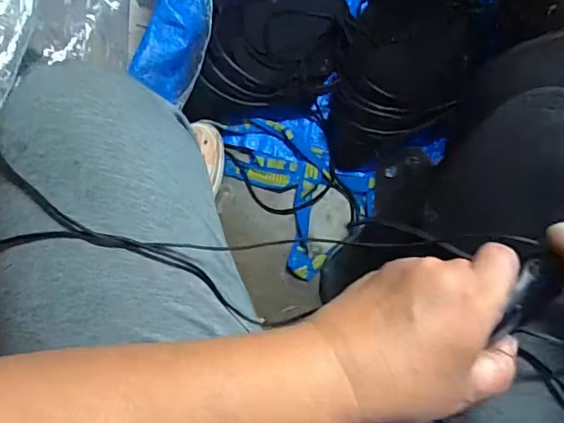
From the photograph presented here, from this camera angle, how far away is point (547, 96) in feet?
1.00

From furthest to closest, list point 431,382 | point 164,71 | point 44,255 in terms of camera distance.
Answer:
point 164,71, point 44,255, point 431,382

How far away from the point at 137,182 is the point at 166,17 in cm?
51.9

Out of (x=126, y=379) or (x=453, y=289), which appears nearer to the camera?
(x=126, y=379)

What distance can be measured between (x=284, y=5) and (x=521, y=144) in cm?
58.8

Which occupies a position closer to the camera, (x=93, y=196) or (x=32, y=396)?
(x=32, y=396)

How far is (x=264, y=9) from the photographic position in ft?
2.62

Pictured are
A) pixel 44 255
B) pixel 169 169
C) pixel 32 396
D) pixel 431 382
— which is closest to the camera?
pixel 32 396

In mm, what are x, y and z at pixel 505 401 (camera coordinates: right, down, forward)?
(130, 111, 289)

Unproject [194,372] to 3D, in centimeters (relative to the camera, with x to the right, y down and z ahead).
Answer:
(-3.8, 7.0, 21.2)

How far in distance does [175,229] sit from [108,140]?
0.220 ft

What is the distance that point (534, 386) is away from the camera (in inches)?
11.17

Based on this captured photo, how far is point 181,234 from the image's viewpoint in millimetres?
322

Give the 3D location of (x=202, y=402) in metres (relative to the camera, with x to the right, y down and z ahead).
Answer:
(-0.033, 0.079, 0.201)

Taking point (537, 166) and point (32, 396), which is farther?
point (537, 166)

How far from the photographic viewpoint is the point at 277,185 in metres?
0.77

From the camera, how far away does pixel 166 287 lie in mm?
304

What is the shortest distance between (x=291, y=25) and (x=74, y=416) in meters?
0.72

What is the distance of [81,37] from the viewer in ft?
1.29

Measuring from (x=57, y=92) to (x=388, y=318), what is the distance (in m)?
0.23

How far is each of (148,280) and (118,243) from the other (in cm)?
2.8

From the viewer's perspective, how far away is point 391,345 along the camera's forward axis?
8.90 inches

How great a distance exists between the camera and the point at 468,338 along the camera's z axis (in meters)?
0.23
